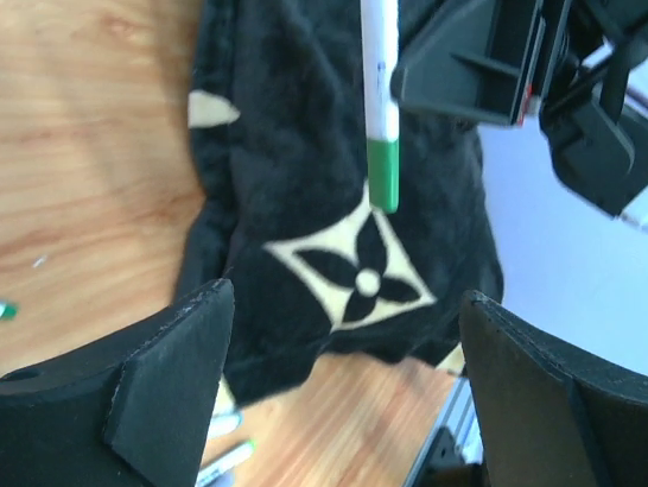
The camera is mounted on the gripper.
The distance from the camera to the spot at (552, 415) is 7.9 cm.
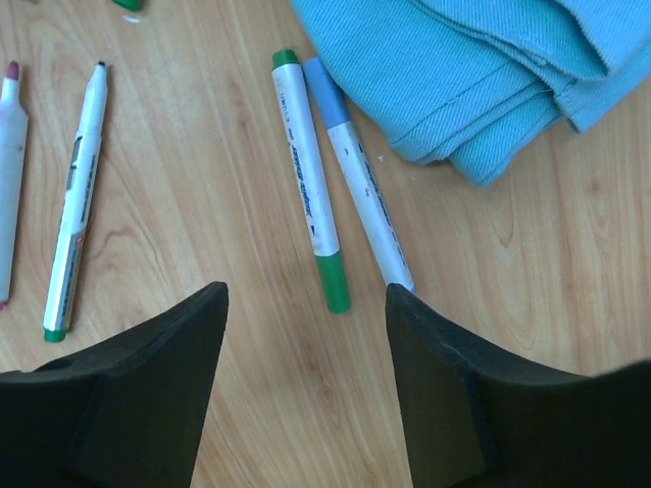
The distance from the camera to the spot at (429, 15) is 15.7 cm.
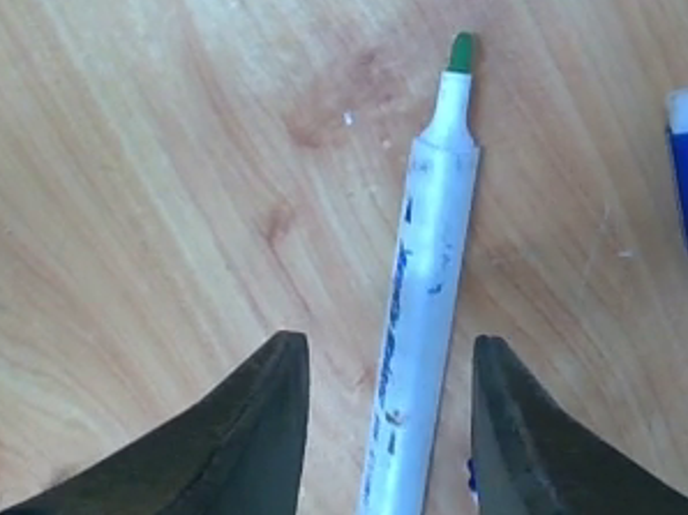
The distance from the camera to the spot at (384, 54) is 17.0 cm.
